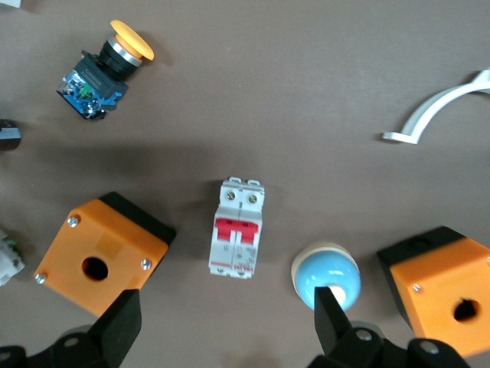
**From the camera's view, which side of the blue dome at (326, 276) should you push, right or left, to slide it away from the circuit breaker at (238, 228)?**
left

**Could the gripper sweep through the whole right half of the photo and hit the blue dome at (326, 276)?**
yes

